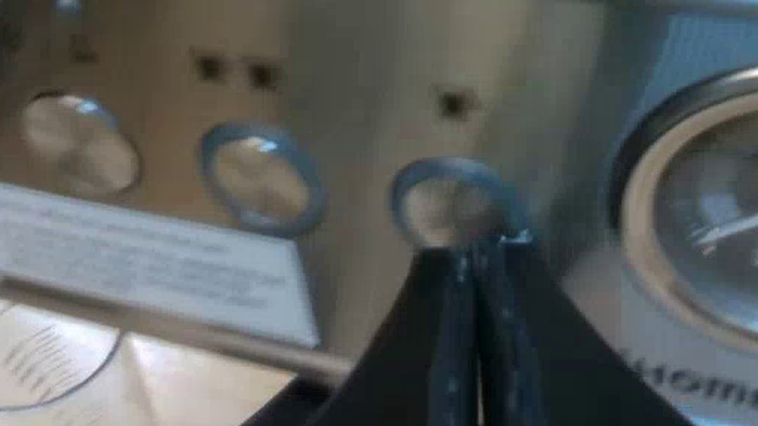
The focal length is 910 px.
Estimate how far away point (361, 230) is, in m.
0.132
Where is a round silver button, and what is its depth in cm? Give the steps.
Position in the image: (70, 129)
Edge pixels: (37, 98), (126, 187)
Size in the image = √((126 - 37)² + (187 - 98)²) = 126 px
Physical size ≈ 1.9 cm
Depth = focal length × physical size / size in the image = 910 × 1.9 / 126 = 13.7 cm
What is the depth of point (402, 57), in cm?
11.1
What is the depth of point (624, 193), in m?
0.114
